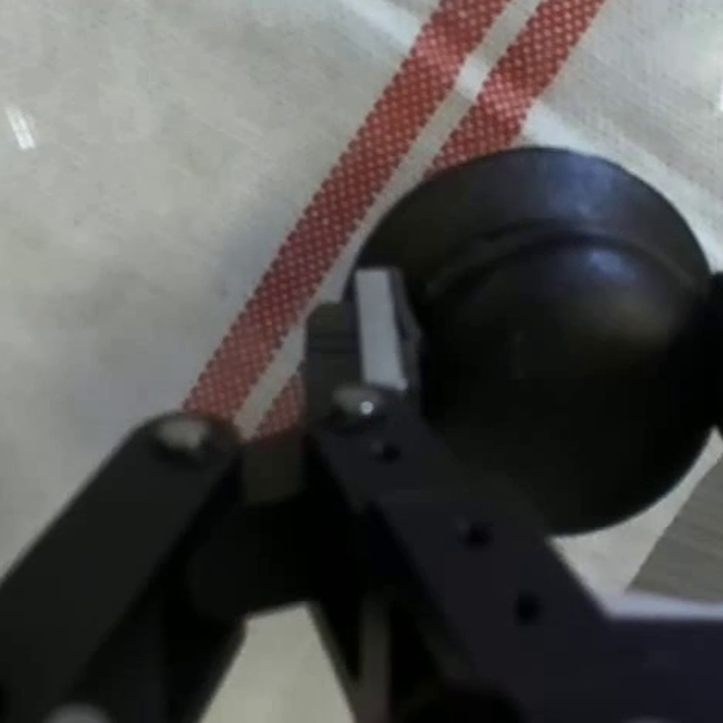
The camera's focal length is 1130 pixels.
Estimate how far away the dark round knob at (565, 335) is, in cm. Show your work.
Physical size ≈ 5.6 cm
Edge pixels: (495, 153), (634, 515)
Size in pixels = √((634 - 495)² + (515 - 153)²) = 388 px
Depth = focal length × physical size / size in pixels = 1130 × 5.6 / 388 = 16.3 cm
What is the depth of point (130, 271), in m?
0.206
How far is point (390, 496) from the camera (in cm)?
10.3
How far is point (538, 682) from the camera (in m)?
0.079
